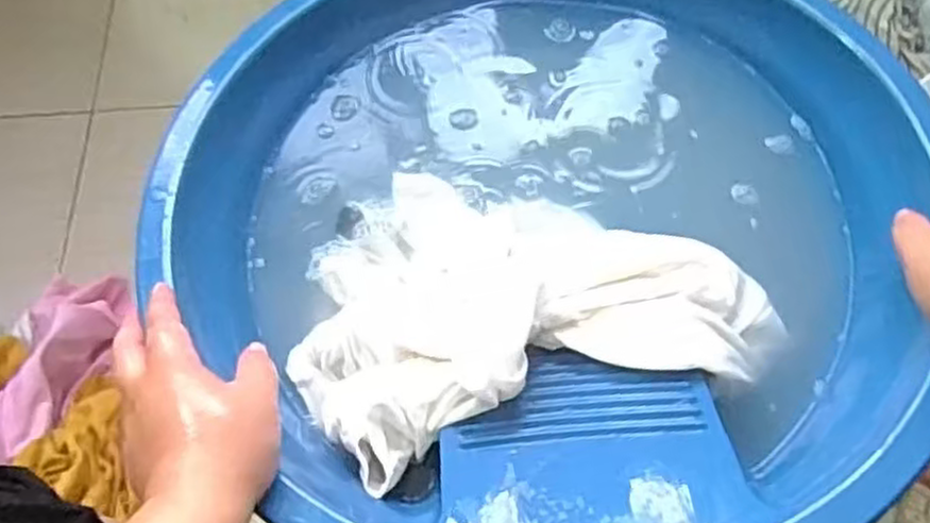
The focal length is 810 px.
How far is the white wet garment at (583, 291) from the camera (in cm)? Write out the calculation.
Edge pixels: (311, 418), (754, 278)
Actual size ≈ 28.9 cm
Apparent size = √((754 − 311)² + (418 − 278)²) = 465 px
Distance from the camera = focal length × actual size / apparent size = 810 × 28.9 / 465 = 50.3 cm
